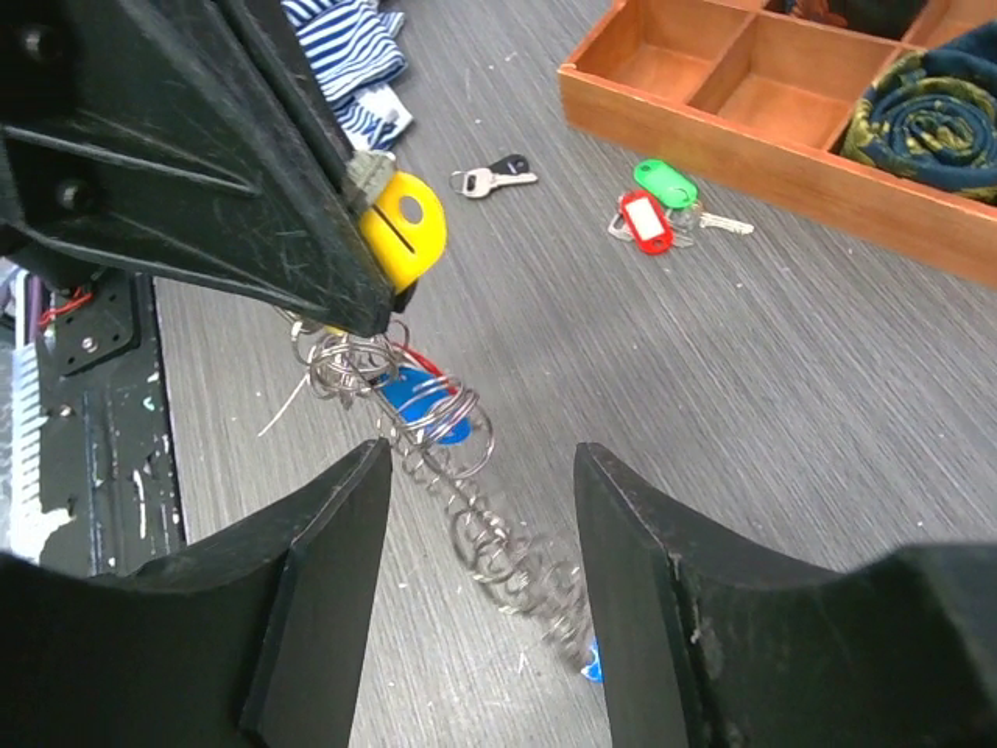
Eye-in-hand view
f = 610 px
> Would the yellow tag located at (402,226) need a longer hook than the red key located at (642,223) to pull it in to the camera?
no
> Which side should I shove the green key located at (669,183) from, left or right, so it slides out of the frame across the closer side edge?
left
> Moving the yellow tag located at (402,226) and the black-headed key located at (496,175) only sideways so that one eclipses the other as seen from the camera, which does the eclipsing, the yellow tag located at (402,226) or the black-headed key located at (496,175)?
the yellow tag
